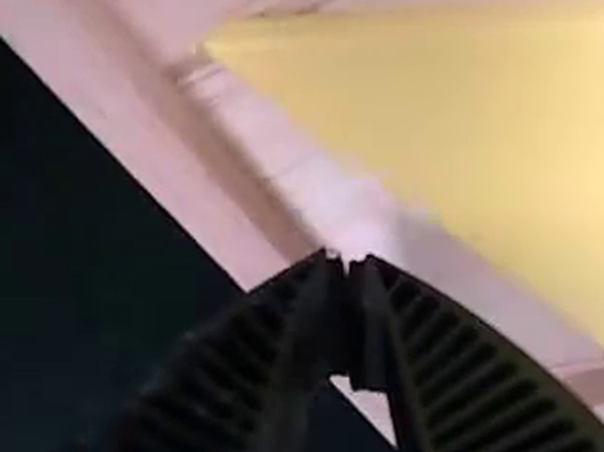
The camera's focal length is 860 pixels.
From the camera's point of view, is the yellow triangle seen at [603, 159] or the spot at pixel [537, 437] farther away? The yellow triangle seen at [603, 159].
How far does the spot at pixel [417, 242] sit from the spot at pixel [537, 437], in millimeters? 47 mm.
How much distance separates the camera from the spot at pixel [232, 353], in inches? 4.3 in.
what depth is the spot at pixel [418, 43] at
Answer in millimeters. 110 mm.
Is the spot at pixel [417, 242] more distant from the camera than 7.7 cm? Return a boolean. True
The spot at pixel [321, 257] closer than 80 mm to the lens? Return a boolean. False
